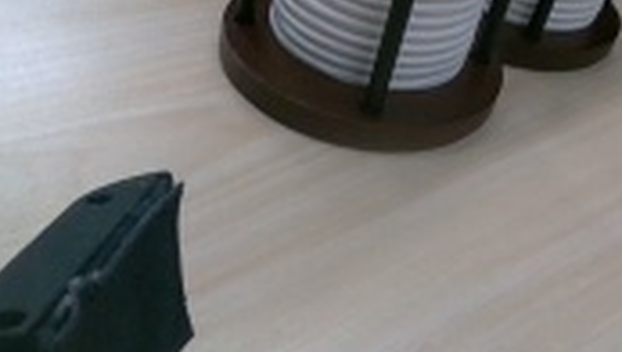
Compute the depth of the surface at (602, 339) in camera coordinates. I need it in centimetres. 21.5 cm.
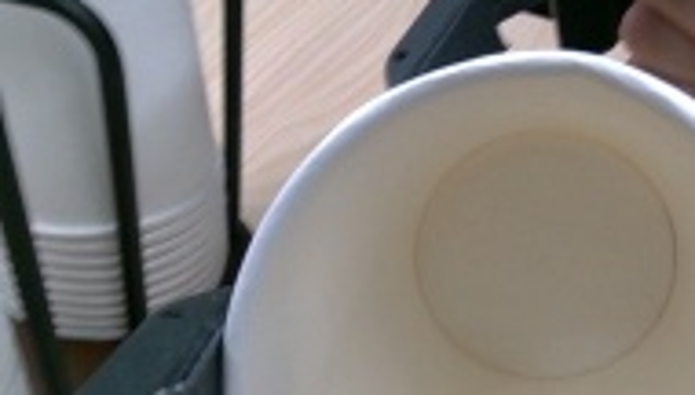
Compute the depth of the surface at (133, 151) in camera coordinates. I need it in centimetres. 20.7 cm.
